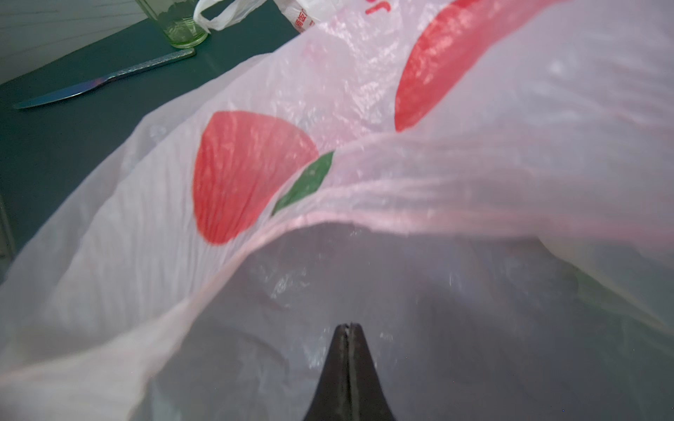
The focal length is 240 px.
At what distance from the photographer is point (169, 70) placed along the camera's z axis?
33.0cm

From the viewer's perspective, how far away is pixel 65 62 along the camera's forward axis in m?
0.341

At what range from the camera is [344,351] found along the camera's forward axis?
0.251ft

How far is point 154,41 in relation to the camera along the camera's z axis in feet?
1.173

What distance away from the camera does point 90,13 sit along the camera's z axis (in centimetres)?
34.2

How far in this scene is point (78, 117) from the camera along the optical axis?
0.295 metres

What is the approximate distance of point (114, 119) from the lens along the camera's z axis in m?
0.293

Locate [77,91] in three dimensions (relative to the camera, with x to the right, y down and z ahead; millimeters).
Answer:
(-350, -144, 313)

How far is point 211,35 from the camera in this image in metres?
0.364

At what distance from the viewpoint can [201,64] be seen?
0.334 m
